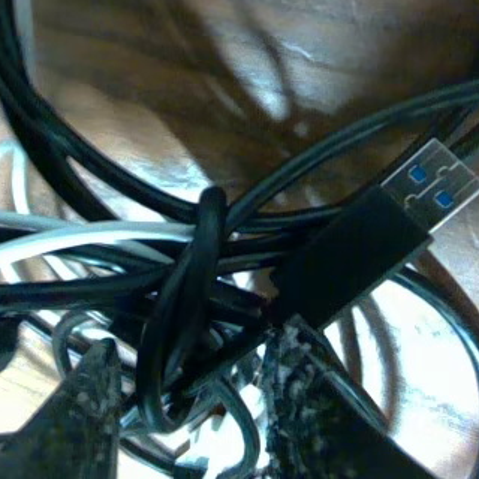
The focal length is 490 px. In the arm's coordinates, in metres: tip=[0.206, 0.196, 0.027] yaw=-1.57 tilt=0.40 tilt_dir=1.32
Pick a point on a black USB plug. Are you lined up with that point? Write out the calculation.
Black USB plug: at (376, 237)
Going straight down, the gripper lands at: (180, 386)
Offset right in the image ≈ 0.032 m
Offset up in the image ≈ 0.029 m
Image right, in the arm's axes = (cos(yaw), sin(yaw)) = (cos(-1.57), sin(-1.57)) = (0.001, -1.000)
Image up, in the arm's axes = (-sin(yaw), cos(yaw)) = (1.000, 0.001)
Move = offset right * image right + offset up * image up = 0.032 * (0.001, -1.000) + 0.029 * (1.000, 0.001) = (0.029, -0.032) m
New position = tip + move = (0.206, 0.196) + (0.029, -0.032) = (0.235, 0.164) m
Distance to move = sqrt(0.029^2 + (-0.032)^2) = 0.043 m
Lined up (within 0.02 m)? 0.043 >= 0.02, so no
